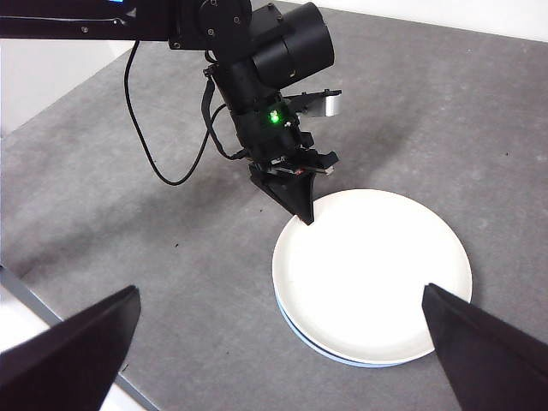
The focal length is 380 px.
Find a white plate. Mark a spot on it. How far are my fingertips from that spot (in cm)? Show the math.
Where the fingertips would meet: at (283, 296), depth ~ 12.3 cm
White plate: at (353, 271), depth ~ 44.3 cm
Forward = object depth - fingertip depth = 44.3 - 12.3 = 32.0 cm
Right of the fingertips ~ 8.2 cm
Down from the fingertips ~ 4.8 cm
Total distance = sqrt(forward**2 + right**2 + down**2) = sqrt(32.0**2 + 8.2**2 + 4.8**2) = 33.4 cm
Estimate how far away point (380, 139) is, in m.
0.578
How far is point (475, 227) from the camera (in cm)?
46.1
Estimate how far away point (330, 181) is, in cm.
54.3
